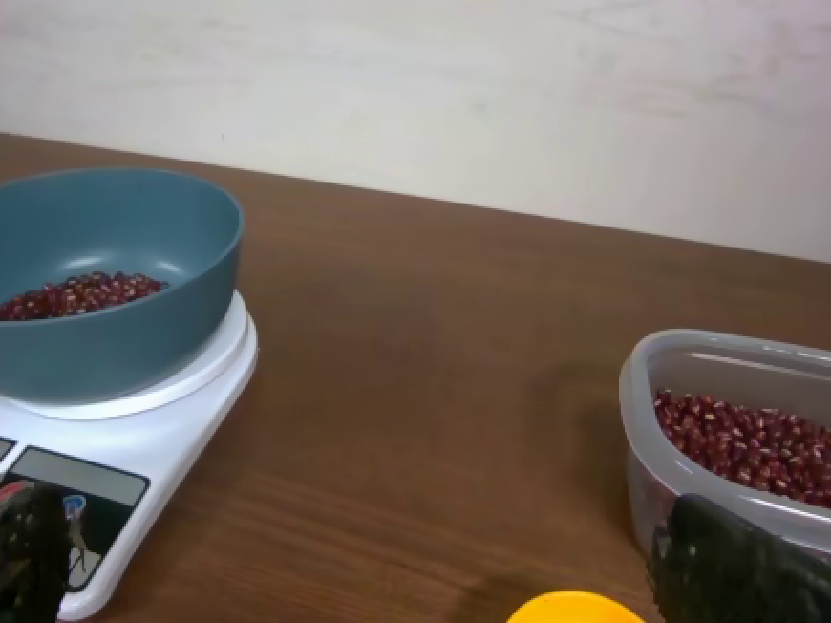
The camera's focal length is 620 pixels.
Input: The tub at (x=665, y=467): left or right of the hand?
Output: right
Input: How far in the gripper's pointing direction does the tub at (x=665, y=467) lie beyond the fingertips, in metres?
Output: 0.120 metres
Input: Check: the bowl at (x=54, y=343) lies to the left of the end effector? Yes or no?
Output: yes
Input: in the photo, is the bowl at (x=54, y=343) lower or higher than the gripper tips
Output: higher
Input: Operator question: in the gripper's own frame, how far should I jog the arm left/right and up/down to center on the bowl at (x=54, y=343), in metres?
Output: left by 0.133 metres, then down by 0.055 metres
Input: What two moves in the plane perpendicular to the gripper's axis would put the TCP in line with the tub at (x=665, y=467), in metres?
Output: right by 0.114 metres, then down by 0.091 metres
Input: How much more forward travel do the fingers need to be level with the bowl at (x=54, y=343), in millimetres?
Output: 152 millimetres
